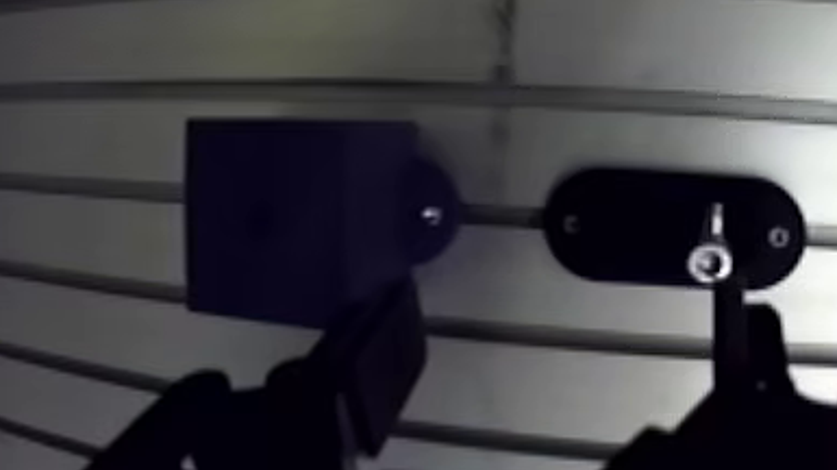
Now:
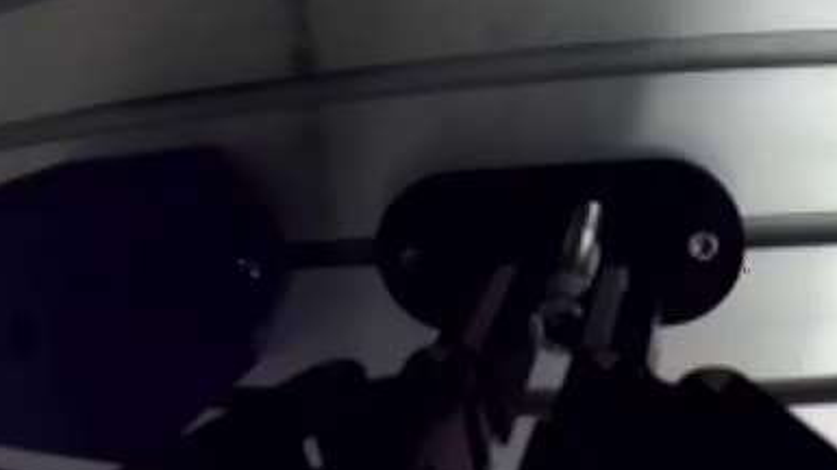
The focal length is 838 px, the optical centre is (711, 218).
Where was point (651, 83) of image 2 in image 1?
[749, 126]
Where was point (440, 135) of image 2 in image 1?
[598, 142]
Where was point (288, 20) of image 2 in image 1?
[495, 44]
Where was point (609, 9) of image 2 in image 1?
[729, 72]
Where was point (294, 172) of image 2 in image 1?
[479, 154]
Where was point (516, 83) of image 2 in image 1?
[658, 113]
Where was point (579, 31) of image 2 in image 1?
[707, 84]
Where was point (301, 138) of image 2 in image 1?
[490, 129]
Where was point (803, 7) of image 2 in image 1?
out of view
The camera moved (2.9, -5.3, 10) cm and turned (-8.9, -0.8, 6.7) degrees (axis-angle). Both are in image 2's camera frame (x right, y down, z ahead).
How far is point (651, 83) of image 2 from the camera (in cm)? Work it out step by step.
Match in image 1: (749, 126)
Lens distortion: small
Without the rotation = (749, 126) rotated by (8.9, 0.8, -6.7) degrees = (743, -14)
Parallax in y = -14 - 83 = -97 px
Pixels from centre = -14 - 218 = -232 px
Depth = (focal length · move down - pixels from centre · move ahead) / parallax = (838 · (-5.3) - (-232) · 10) / (-97) = (-4441.4 - (-2320)) / (-97) = -2121.4 / (-97) = 21.9 cm
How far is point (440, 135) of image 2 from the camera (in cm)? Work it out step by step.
Match in image 1: (598, 142)
Lens distortion: too large to triangulate
Depth ≈ 22.6 cm
